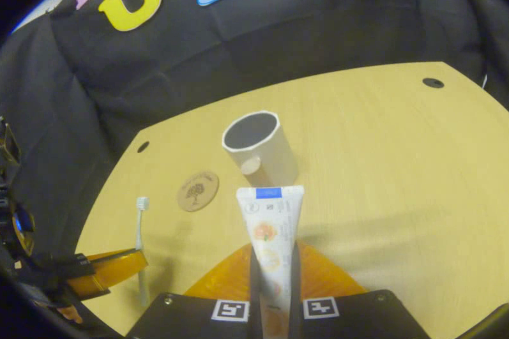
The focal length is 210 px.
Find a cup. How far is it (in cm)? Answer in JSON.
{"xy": [260, 149], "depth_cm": 22.1}
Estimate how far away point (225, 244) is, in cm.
24.8
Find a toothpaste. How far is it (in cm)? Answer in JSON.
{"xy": [271, 235], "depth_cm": 12.2}
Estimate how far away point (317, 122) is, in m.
0.36
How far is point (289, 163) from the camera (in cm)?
26.0
